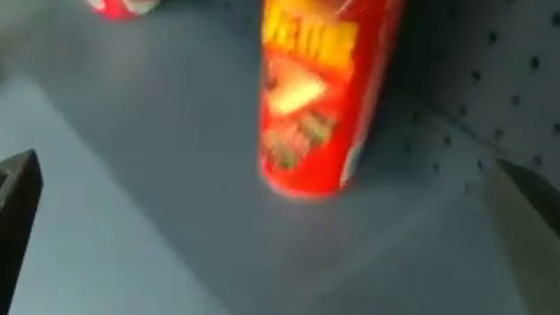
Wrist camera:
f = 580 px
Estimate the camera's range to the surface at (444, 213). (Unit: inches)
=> 15.6
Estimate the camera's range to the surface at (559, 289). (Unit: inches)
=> 3.9
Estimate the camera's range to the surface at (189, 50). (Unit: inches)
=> 19.3
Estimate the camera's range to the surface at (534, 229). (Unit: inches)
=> 4.2
